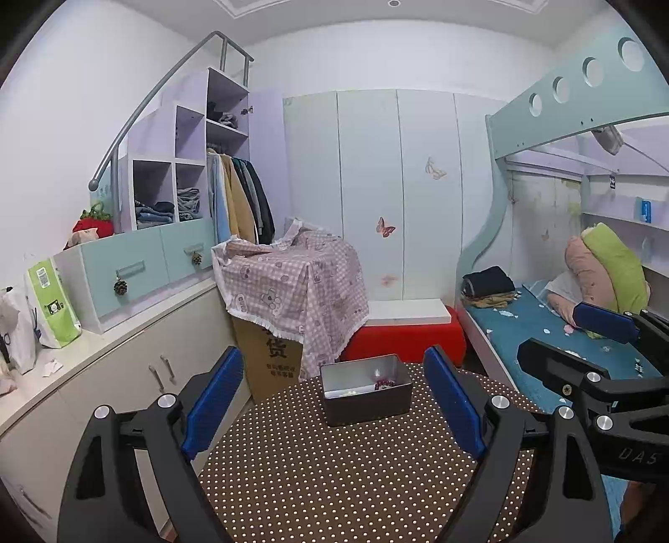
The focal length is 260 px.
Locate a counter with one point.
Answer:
[105,347]

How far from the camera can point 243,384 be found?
1243mm

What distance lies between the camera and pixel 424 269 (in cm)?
166.2

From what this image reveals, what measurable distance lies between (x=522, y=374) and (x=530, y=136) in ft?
3.583

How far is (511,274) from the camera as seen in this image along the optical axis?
1541 millimetres

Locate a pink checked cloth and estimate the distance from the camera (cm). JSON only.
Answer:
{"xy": [293, 284], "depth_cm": 99.4}

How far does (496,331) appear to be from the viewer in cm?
110.1

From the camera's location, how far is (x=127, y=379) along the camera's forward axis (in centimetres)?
55.6

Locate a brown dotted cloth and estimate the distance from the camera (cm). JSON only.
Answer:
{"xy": [335, 480], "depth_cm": 27.2}

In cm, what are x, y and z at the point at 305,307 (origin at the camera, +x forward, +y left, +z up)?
(103.0, 12.2, -10.8)

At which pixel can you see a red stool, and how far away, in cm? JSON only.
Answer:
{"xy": [402, 338], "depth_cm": 145.1}

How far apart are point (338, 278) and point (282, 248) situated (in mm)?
414

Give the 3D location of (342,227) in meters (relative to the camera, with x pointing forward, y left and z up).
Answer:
(1.671, -0.044, 0.346)

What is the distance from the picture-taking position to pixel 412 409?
39.7cm

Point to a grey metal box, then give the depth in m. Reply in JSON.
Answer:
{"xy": [368, 399], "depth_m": 0.367}

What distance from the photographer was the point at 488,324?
1.176m

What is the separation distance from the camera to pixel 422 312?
1510 millimetres

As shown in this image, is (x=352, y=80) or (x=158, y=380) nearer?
(x=158, y=380)

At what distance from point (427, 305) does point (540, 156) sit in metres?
1.371

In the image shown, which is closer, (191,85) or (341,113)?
(191,85)

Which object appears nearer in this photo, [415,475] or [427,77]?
[415,475]

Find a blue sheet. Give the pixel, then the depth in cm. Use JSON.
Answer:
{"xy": [544, 330], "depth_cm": 100.0}

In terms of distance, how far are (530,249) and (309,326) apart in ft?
5.303
